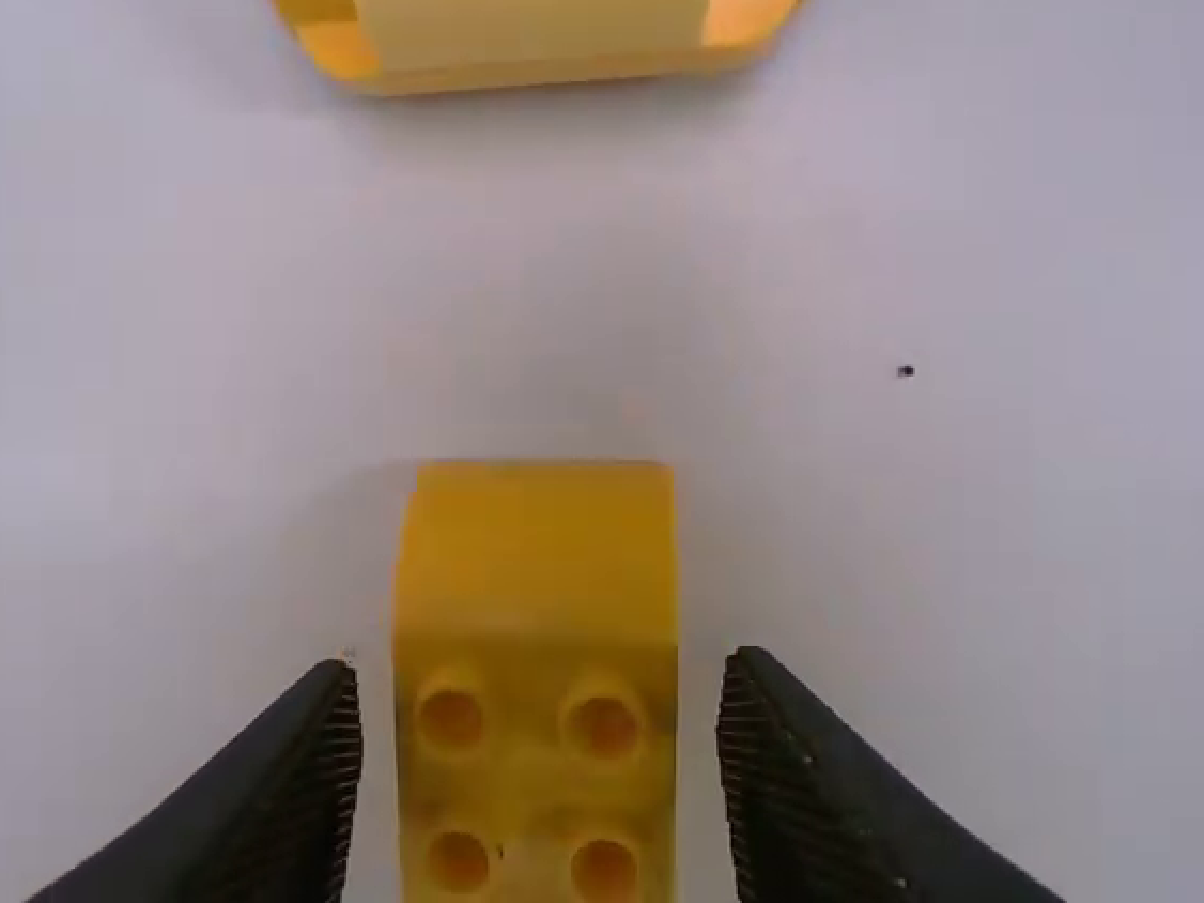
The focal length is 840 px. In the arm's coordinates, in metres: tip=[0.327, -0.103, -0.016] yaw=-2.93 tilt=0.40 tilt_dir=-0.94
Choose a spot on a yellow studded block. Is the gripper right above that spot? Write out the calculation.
Yellow studded block: pixel (537, 583)
Spot straight below the gripper: (542, 700)
Offset right in the image ~ 0.000 m
Offset up in the image ~ 0.015 m
Image right, in the arm's axes = (cos(yaw), sin(yaw)) = (cos(-2.93), sin(-2.93)) = (-0.978, -0.210)
Image up, in the arm's axes = (-sin(yaw), cos(yaw)) = (0.210, -0.978)
Move = offset right * image right + offset up * image up = 0.000 * (-0.978, -0.210) + 0.015 * (0.210, -0.978) = (0.003, -0.015) m
Goal = tip + move = (0.327, -0.103) + (0.003, -0.015) = (0.330, -0.118) m
Length of the move = sqrt(0.003**2 + (-0.015)**2) = 0.015 m
Lined up (within 0.02 m)? 0.015 < 0.02, so yes
